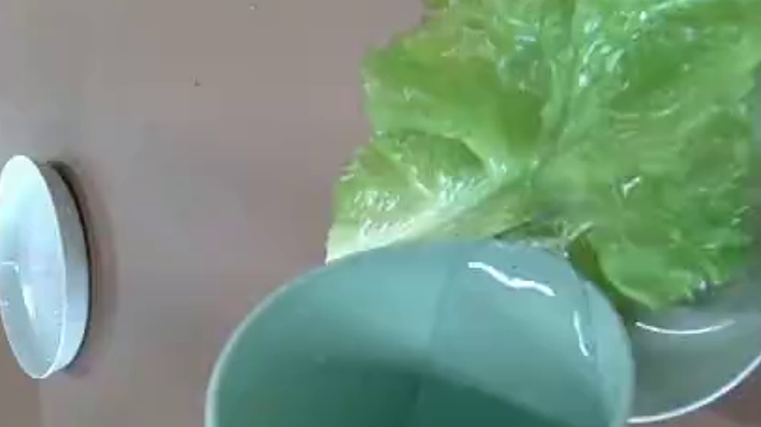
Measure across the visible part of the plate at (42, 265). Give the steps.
Real span ≈ 17.0 cm
Edges: (30, 160), (51, 373)
Span in pixels = √((51 − 30)² + (373 − 160)²) = 214 px
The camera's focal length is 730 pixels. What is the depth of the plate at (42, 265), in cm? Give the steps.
Distance from the camera = focal length × real span / span in pixels = 730 × 17.0 / 214 = 58.0 cm
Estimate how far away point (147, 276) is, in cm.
48.6
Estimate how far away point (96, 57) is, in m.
0.512
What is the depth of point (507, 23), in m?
0.201
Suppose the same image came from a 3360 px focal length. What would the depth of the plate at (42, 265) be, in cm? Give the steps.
Distance from the camera = focal length × real span / span in pixels = 3360 × 17.0 / 214 = 266.9 cm
